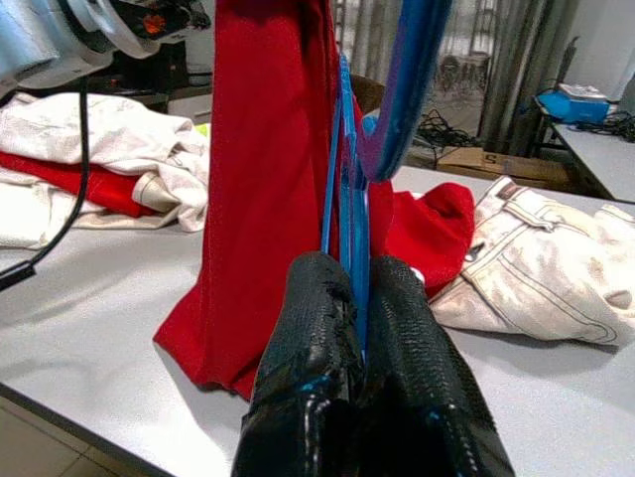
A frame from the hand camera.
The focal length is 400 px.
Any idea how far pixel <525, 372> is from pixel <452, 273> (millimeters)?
Straight line: 99 millimeters.
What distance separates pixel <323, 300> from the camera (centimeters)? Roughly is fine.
7 centimeters.
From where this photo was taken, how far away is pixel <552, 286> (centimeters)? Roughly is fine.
Maybe 33 centimeters.
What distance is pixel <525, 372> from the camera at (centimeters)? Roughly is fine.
Somewhere near 33 centimeters.
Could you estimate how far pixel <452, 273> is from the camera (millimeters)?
Depth: 353 millimeters.
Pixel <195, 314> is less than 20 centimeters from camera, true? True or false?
false
